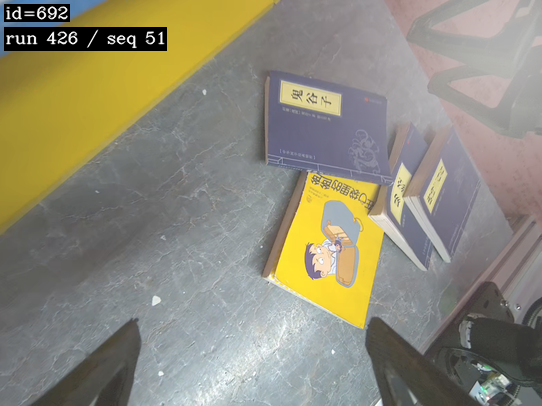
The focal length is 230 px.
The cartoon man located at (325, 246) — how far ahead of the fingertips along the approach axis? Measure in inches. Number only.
6.7

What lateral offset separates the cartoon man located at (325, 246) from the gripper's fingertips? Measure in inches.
right: 3.6

